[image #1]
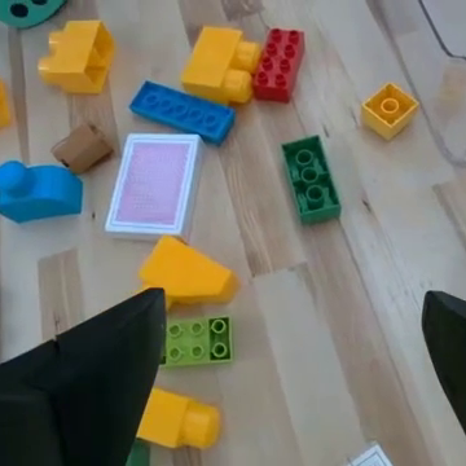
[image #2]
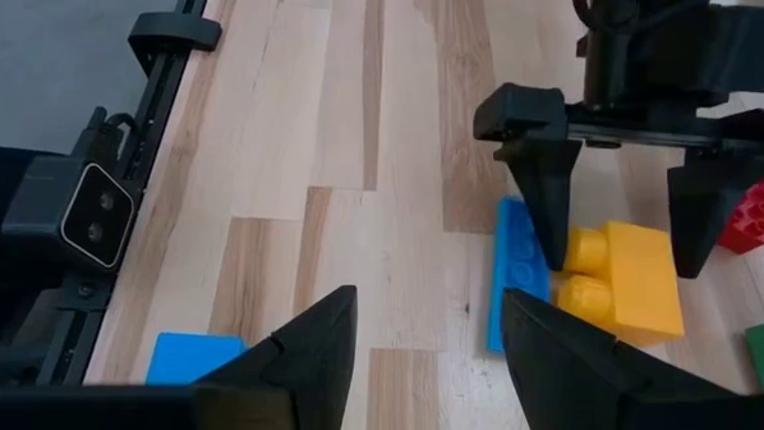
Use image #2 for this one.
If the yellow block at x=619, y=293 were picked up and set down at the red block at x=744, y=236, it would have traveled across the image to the right.
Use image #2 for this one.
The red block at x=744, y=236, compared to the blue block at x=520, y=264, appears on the right side in the image.
